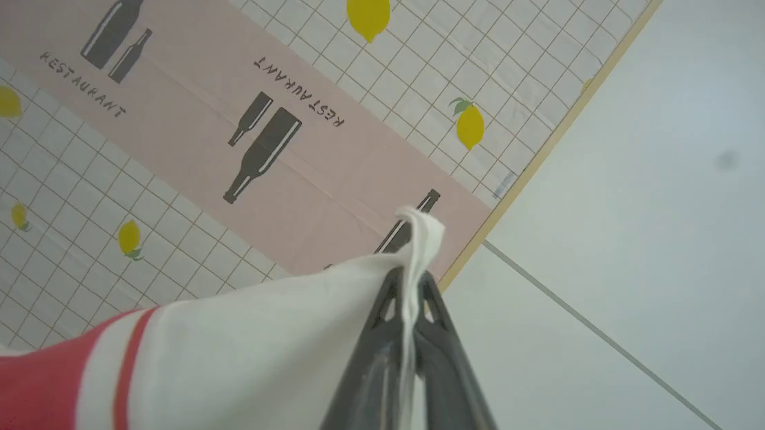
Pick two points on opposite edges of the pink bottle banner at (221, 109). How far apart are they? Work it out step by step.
Physical size ≈ 29.0 cm
Edges: (167, 182), (275, 39)
Apparent size = √((275 - 167)² + (182 - 39)²) = 179 px
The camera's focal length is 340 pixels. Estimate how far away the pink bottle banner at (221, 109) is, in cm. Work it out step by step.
Depth = focal length · physical size / apparent size = 340 · 29.0 / 179 = 55.1 cm
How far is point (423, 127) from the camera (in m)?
0.58
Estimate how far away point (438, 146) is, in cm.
58.3
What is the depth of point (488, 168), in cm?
59.5
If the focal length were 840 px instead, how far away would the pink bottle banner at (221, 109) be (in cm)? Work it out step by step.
Depth = focal length · physical size / apparent size = 840 · 29.0 / 179 = 136.1 cm
